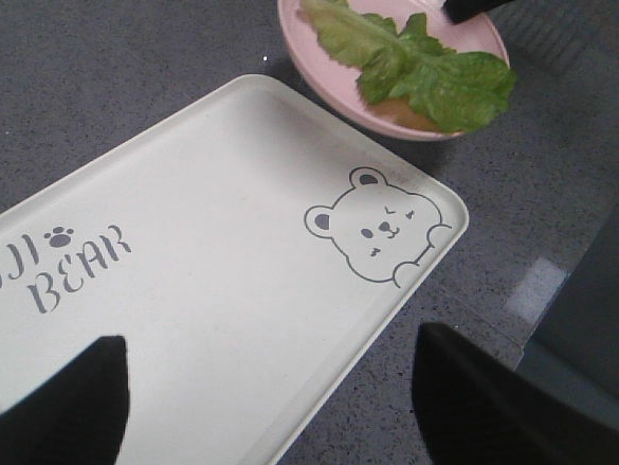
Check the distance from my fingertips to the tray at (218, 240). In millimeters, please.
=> 299
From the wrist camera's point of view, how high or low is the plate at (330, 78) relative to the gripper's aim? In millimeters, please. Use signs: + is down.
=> -29
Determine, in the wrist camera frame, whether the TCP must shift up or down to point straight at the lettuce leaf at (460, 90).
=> up
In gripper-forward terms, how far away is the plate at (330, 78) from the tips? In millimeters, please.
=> 360
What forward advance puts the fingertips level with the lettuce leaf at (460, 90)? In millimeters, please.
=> 346
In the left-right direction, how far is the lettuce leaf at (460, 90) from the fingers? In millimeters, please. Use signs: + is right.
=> 165
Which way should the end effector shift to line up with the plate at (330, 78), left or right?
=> right
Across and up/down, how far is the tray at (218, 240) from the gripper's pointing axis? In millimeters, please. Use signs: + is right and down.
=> (-35, 87)
